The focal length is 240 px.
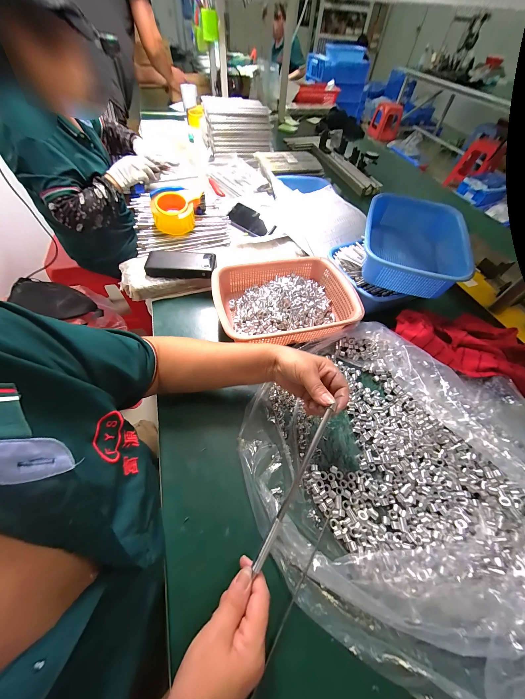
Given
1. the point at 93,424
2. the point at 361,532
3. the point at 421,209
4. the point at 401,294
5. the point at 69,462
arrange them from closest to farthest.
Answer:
the point at 69,462
the point at 93,424
the point at 361,532
the point at 401,294
the point at 421,209

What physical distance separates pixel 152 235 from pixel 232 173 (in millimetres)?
527

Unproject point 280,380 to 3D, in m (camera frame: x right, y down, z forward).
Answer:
(0.029, 0.049, 0.373)

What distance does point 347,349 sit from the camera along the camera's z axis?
50.7cm

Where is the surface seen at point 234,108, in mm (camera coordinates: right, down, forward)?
(-105, -898, 883)

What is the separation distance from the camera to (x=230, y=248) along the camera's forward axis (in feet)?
2.063

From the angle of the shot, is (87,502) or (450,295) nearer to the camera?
(87,502)

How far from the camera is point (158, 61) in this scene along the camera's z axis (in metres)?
1.210

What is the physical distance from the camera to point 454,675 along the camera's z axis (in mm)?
246

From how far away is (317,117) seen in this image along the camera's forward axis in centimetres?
144.3

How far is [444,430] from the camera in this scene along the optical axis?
40.5 cm

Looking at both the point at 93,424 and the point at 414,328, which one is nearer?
the point at 93,424

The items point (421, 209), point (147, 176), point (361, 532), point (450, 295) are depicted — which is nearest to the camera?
point (361, 532)

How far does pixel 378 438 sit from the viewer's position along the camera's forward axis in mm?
403

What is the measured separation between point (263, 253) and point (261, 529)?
588 millimetres

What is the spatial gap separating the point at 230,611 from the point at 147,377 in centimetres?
26.7

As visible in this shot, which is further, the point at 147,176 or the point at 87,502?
the point at 147,176

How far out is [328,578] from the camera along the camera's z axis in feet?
0.971

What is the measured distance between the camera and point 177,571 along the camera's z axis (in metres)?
0.296

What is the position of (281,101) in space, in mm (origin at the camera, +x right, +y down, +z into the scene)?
(113, -1450, 1385)

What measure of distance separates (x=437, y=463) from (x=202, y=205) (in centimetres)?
77.0

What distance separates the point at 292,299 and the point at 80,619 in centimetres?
48.9

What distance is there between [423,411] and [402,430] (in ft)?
0.189
